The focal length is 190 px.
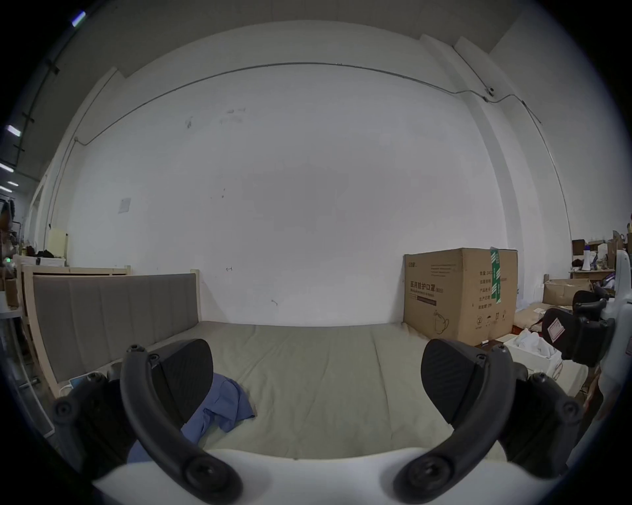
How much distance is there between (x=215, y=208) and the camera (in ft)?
4.168

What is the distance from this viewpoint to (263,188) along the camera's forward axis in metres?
1.291

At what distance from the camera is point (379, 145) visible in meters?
1.350

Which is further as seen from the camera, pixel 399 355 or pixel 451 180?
pixel 451 180

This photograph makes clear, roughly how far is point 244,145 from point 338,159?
0.786 m

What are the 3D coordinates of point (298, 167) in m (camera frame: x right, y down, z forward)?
(-0.134, -0.650, 1.312)

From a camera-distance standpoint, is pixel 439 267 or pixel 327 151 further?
pixel 327 151

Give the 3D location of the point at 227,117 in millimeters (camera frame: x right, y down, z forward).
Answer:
(-831, -1279, 1335)

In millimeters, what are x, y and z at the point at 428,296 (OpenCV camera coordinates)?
(652, 249, 951)

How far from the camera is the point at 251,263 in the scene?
4.107 feet

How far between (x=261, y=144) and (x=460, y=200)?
5.941ft

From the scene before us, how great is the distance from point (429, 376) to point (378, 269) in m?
1.267

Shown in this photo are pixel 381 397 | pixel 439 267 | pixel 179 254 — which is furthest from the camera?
pixel 179 254

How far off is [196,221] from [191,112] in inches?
52.68

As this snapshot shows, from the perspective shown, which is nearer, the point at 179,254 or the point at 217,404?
the point at 217,404

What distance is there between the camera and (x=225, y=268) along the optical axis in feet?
4.077

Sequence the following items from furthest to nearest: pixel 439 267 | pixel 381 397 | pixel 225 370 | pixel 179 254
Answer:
pixel 179 254
pixel 439 267
pixel 225 370
pixel 381 397

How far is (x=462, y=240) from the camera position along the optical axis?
1.309 m

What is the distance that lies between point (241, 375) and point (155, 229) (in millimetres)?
1464

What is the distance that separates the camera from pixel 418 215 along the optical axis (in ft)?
4.299

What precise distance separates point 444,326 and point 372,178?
1.128 metres

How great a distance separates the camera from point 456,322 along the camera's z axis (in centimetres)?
67.9

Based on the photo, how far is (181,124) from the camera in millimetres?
1323
